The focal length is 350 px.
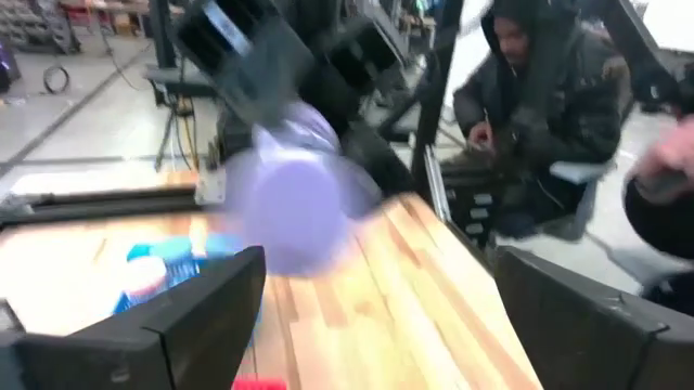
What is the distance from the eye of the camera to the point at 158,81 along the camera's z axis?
91.5cm

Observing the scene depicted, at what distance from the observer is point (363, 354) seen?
411mm

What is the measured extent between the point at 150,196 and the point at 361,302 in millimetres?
436

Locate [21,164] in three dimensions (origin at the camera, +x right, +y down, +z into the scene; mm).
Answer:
(-2244, -232, 2368)

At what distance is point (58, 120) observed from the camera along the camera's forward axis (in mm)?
3042

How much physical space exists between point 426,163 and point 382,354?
0.413 meters

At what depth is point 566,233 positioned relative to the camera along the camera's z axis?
1.363 meters

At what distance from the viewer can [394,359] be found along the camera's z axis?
408 millimetres

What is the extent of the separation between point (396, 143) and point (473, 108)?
64.3 cm

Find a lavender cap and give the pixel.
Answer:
[290, 204]

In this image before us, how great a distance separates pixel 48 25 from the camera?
4376mm

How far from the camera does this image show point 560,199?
1279 mm

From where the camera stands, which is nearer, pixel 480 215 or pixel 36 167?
pixel 480 215

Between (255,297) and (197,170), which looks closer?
(255,297)

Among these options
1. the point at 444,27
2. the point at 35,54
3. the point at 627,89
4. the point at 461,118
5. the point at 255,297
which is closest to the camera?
the point at 255,297

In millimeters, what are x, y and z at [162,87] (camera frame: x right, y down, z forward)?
(-510, -301, 944)

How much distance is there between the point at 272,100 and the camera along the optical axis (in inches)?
6.92

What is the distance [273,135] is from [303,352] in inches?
12.78
